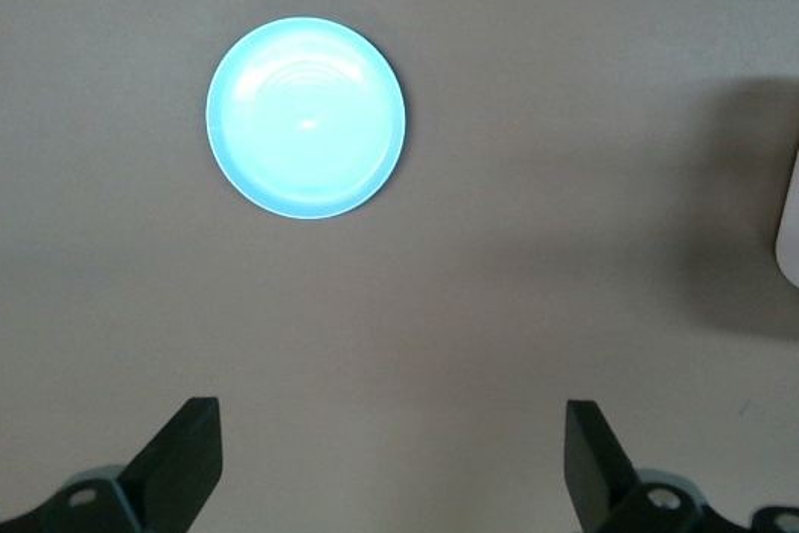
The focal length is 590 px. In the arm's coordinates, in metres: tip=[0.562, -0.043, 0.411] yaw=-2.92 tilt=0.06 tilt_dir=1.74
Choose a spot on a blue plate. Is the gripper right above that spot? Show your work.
Blue plate: pixel (305, 106)
Spot straight below the gripper: (420, 213)
Offset right in the picture ~ -0.106 m
Offset up in the picture ~ 0.106 m
Picture right, in the arm's axes = (cos(yaw), sin(yaw)) = (cos(-2.92), sin(-2.92)) = (-0.976, -0.220)
Picture up, in the arm's axes = (-sin(yaw), cos(yaw)) = (0.220, -0.976)
Move = offset right * picture right + offset up * picture up = -0.106 * (-0.976, -0.220) + 0.106 * (0.220, -0.976) = (0.127, -0.080) m
Target = tip + move = (0.562, -0.043) + (0.127, -0.080) = (0.689, -0.123) m
Distance to move = sqrt(0.127**2 + (-0.080)**2) = 0.150 m
Lined up (within 0.02 m)? 0.150 >= 0.02, so no
